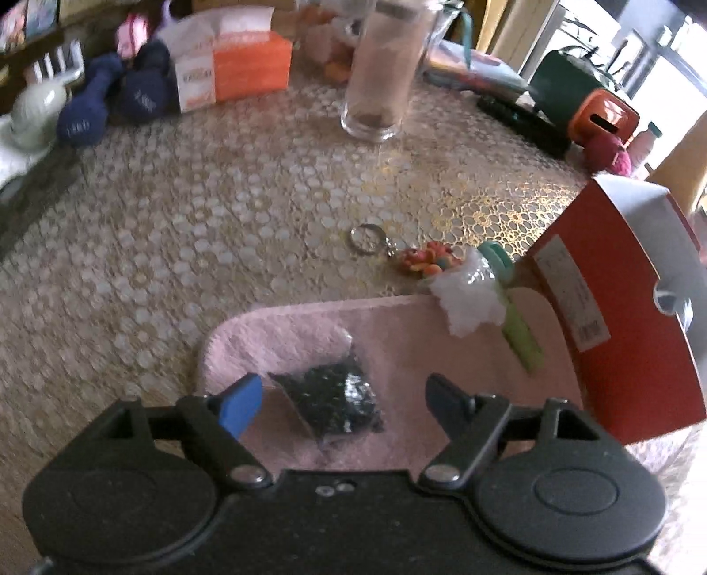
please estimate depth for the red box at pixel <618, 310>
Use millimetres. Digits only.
190

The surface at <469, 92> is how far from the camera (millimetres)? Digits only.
423

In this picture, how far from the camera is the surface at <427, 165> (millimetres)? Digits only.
311

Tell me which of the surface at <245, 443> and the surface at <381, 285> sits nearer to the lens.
surface at <245, 443>

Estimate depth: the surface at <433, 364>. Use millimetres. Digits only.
208

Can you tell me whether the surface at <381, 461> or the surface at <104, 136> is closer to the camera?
surface at <381, 461>

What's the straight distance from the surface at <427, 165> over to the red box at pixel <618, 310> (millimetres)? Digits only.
229

